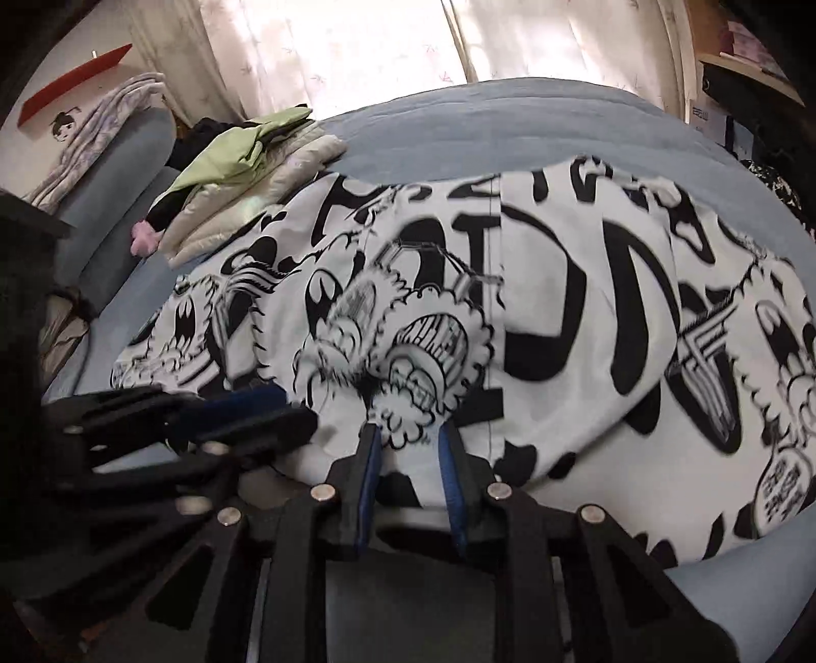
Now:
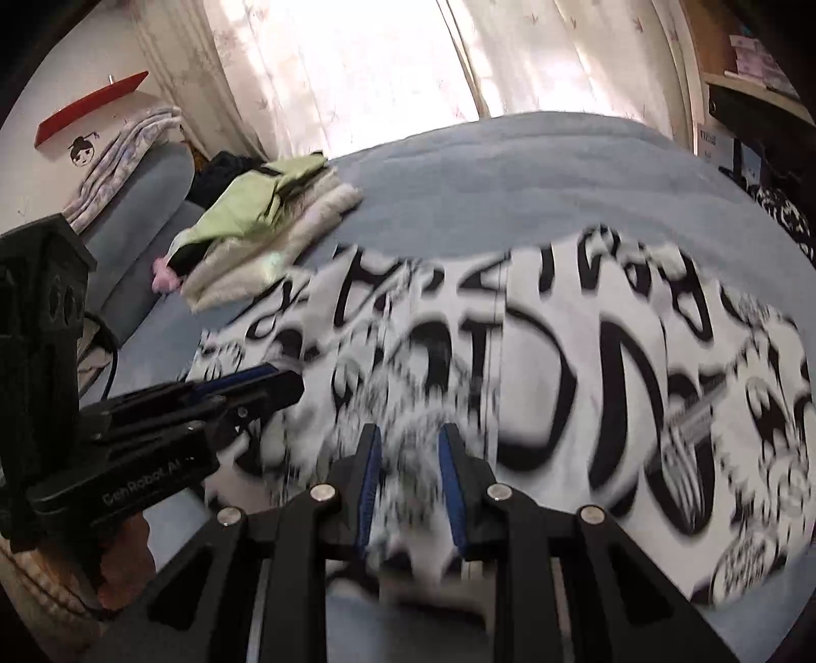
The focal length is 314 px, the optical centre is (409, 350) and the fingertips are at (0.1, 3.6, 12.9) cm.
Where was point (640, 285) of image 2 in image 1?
[638, 201]
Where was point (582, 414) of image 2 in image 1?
[597, 310]
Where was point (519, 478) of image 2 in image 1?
[534, 387]
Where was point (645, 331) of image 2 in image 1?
[651, 235]
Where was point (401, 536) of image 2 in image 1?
[396, 454]
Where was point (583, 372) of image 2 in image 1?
[591, 270]
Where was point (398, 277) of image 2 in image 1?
[382, 196]
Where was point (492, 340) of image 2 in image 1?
[491, 238]
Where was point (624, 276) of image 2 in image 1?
[621, 191]
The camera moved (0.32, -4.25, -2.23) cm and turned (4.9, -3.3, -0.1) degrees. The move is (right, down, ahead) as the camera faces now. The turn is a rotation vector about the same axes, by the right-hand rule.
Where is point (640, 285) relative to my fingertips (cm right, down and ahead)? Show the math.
In image 1: (638, 201)
Lens distortion: too large to triangulate
Depth by eye ≈ 19.7 cm
Right of the camera ≈ 18.5 cm
Down from the camera ≈ -5.2 cm
From the fingertips = (right, down, depth) − fingertips = (18.5, -5.2, 19.7) − (0.1, 3.6, 12.9) = (18.4, -8.8, 6.8) cm
Between the fingers? no
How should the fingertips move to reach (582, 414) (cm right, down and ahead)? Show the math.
In image 1: (597, 310)
Lens distortion: too large to triangulate
Depth by eye ≈ 14.8 cm
Right of the camera ≈ 9.3 cm
Down from the camera ≈ 3.4 cm
From the fingertips = (right, down, depth) − fingertips = (9.3, 3.4, 14.8) − (0.1, 3.6, 12.9) = (9.2, -0.2, 1.9) cm
Between the fingers? no
